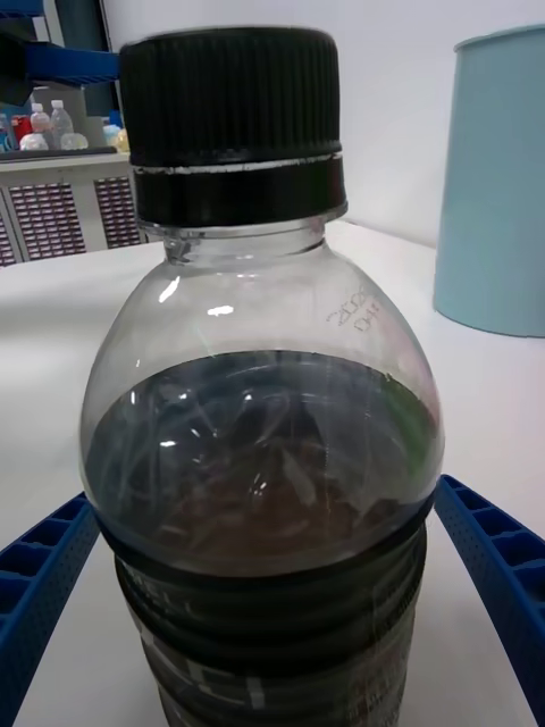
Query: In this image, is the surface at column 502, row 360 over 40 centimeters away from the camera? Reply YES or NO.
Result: NO
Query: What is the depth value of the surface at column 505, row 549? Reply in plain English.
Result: About 11.0 centimeters.
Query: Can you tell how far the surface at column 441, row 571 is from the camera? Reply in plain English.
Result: About 19.0 centimeters.
